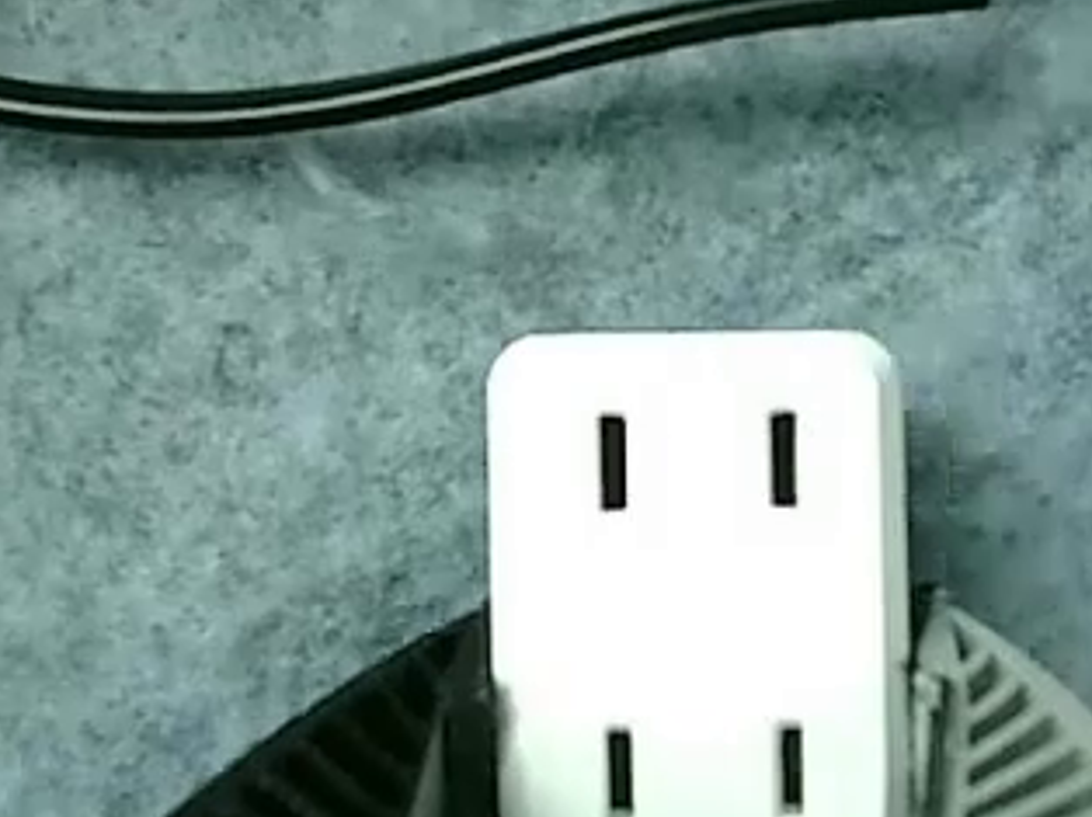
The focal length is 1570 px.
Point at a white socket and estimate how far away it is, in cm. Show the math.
Position in the image: (693, 523)
Opposite edges: (499, 714), (909, 714)
Size in the image = 909 − 499 = 410 px
Actual size ≈ 3.0 cm
Depth = focal length × actual size / size in the image = 1570 × 3.0 / 410 = 11.5 cm
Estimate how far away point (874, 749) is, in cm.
11.4
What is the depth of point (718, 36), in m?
0.133
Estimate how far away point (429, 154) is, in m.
0.141
